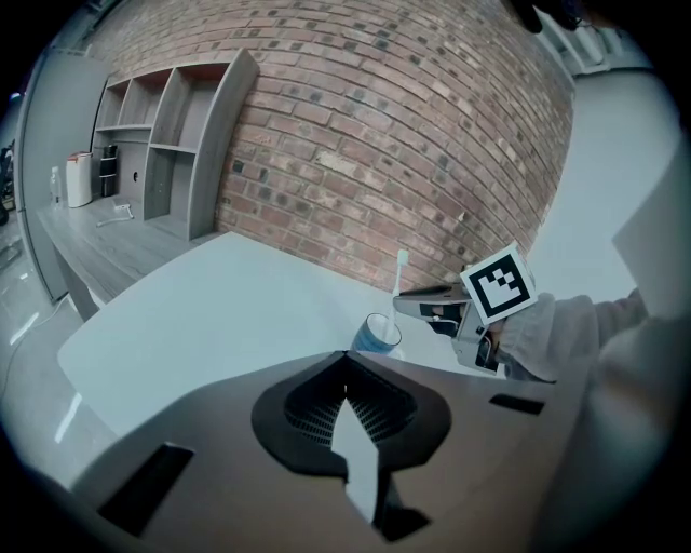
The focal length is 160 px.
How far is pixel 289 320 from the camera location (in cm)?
33.6

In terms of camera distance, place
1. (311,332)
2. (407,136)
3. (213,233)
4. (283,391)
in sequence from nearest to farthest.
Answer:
(283,391) < (311,332) < (407,136) < (213,233)

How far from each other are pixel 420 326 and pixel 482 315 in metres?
0.423

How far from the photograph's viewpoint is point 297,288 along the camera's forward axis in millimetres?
434

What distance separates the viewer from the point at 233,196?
462 mm

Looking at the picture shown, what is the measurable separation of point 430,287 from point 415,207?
0.362 meters

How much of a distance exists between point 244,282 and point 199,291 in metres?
0.108

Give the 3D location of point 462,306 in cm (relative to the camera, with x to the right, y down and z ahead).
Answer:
(14.4, 3.8, 17.2)

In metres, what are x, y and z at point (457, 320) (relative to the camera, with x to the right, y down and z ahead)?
(0.146, 0.058, 0.183)

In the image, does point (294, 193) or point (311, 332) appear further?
point (294, 193)

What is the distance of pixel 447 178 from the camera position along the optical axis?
44.6 cm

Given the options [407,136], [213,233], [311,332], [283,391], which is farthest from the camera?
[213,233]

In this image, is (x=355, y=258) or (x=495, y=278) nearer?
(x=495, y=278)

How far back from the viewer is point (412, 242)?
0.555 metres

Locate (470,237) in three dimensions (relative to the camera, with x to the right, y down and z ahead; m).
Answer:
(0.495, -0.152, 0.540)

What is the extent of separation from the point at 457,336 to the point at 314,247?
1.613 feet

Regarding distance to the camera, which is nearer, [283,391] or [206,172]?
[283,391]

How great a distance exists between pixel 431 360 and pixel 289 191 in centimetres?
66.5

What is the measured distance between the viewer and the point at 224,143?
348mm

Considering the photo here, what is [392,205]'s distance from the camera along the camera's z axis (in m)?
0.495

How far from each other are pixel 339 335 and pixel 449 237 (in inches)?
20.83

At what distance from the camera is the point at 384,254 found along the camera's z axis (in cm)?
57.7

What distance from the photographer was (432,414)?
0.040 m
